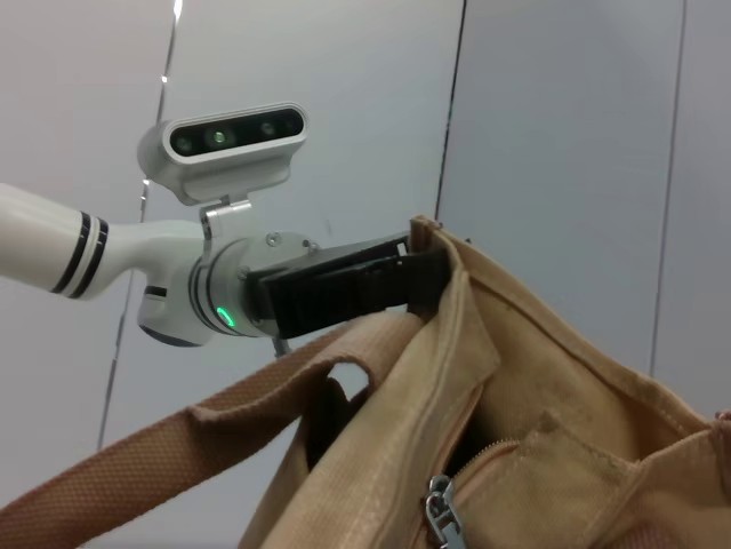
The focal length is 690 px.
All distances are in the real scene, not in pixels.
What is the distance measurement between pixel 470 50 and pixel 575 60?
243 millimetres

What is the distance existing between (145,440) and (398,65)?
88.2cm

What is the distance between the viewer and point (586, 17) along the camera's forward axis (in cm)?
81.1

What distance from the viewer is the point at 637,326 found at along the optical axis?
0.667 metres

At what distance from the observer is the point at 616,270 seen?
707mm

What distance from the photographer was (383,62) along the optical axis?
0.999 metres

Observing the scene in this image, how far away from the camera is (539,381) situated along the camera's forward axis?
0.234 m

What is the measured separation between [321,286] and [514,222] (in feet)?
2.141

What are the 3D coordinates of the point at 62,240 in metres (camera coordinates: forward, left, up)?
(0.450, 0.201, 0.023)

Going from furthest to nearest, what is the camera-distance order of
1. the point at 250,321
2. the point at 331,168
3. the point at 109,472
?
the point at 331,168 > the point at 250,321 > the point at 109,472

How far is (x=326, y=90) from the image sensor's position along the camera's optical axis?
959mm

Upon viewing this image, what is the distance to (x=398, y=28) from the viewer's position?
3.318ft

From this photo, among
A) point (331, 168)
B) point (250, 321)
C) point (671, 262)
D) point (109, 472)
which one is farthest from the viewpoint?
point (331, 168)

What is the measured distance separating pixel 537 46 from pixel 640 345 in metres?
0.425

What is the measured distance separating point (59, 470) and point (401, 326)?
0.720m

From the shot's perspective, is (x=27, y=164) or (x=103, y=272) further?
(x=27, y=164)

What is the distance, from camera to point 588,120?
78.0 centimetres

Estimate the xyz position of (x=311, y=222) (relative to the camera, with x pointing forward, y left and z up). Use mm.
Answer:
(945, 85, 74)

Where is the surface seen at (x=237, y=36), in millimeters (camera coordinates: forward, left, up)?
(905, 177, 312)

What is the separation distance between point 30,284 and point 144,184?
0.415 meters

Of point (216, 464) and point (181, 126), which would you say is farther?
point (181, 126)

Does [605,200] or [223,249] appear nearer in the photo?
[223,249]

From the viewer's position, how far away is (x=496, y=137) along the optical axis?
933 millimetres
